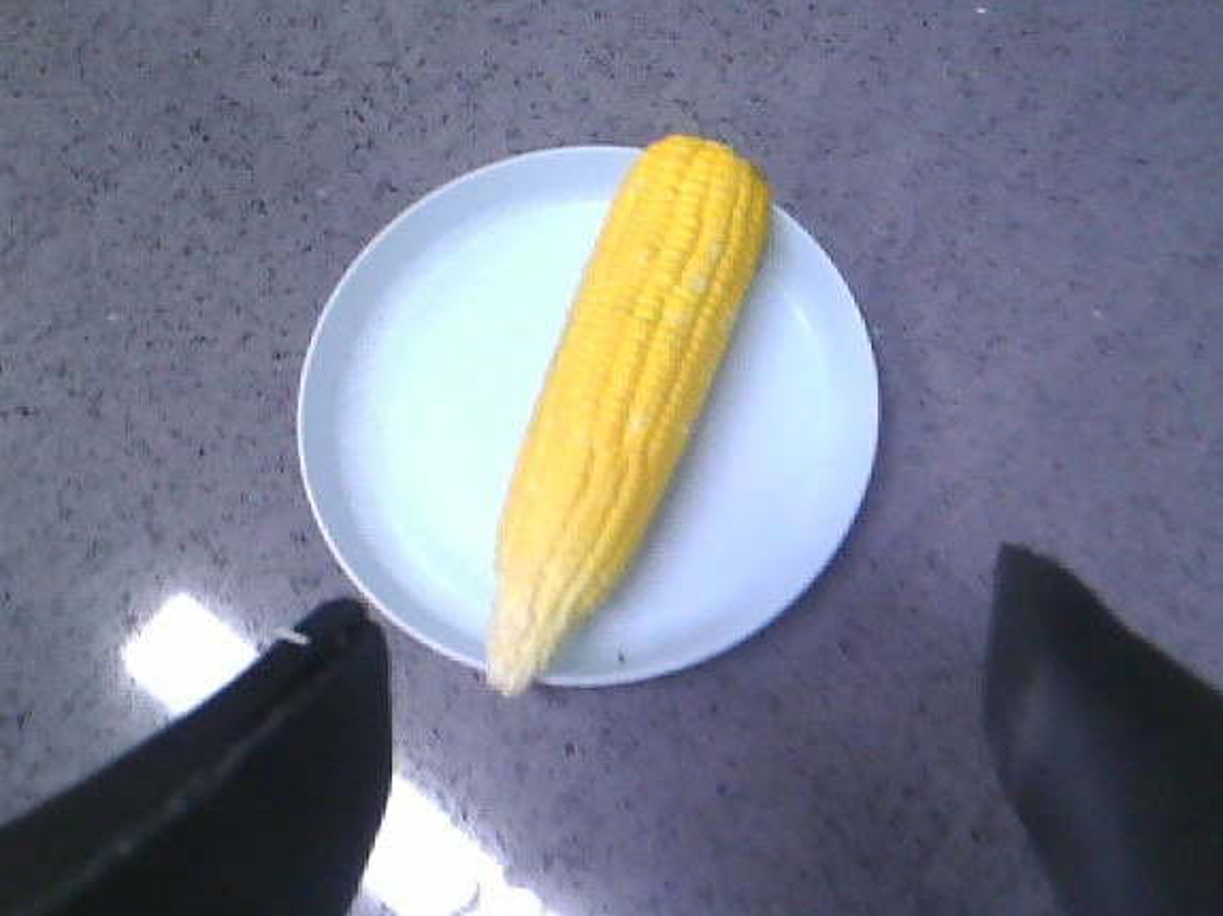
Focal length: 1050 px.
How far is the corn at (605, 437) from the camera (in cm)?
31.2
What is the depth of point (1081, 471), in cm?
34.8
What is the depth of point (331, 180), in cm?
37.8
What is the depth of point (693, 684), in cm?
32.1
